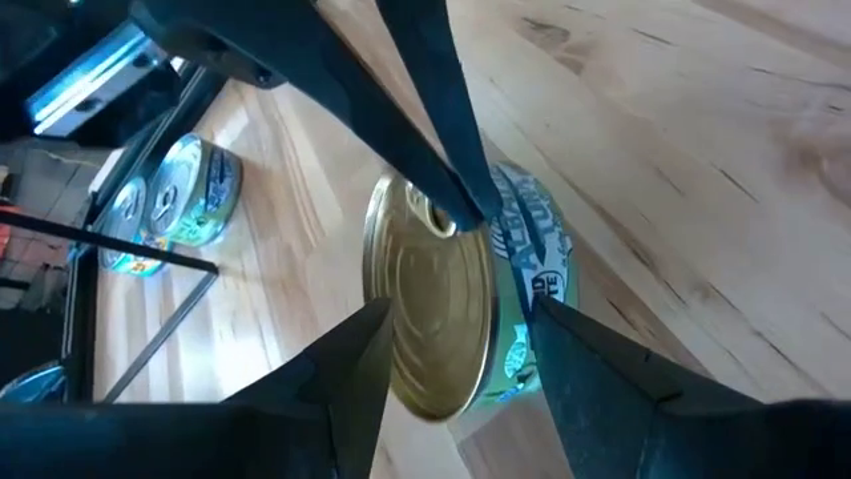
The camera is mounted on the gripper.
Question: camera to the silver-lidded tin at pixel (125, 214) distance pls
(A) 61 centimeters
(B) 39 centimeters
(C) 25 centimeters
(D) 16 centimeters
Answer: B

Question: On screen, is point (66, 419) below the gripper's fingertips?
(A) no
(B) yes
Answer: B

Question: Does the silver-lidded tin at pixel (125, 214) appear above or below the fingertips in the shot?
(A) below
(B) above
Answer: B

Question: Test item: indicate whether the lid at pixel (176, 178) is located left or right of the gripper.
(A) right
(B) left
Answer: B

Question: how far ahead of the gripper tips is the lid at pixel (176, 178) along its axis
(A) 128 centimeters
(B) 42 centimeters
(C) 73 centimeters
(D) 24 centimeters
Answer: D

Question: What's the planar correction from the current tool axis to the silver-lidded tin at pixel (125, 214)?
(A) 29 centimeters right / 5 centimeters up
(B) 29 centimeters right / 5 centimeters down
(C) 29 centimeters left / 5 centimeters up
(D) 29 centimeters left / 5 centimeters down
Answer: D

